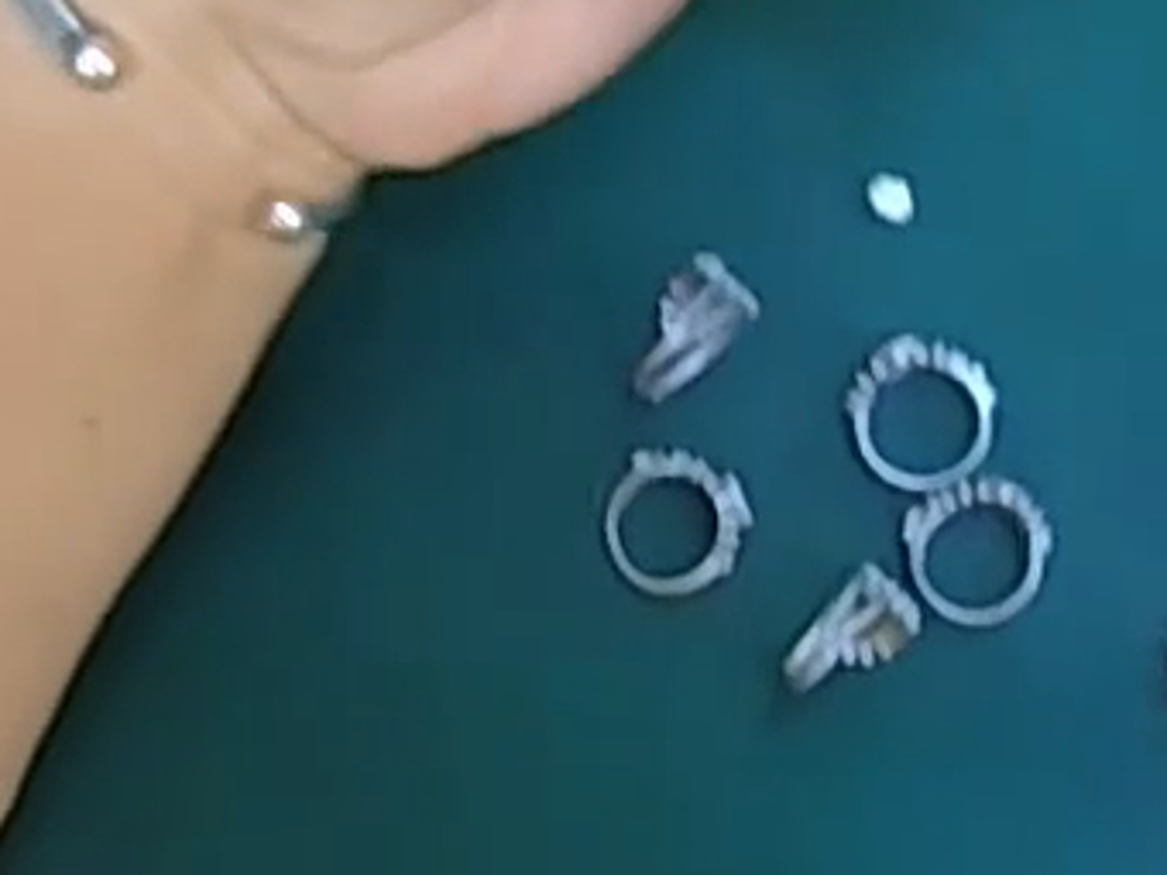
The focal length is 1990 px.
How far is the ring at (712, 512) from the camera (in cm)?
30.4
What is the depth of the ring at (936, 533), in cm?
30.4
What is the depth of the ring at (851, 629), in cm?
30.5
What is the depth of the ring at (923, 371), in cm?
30.2
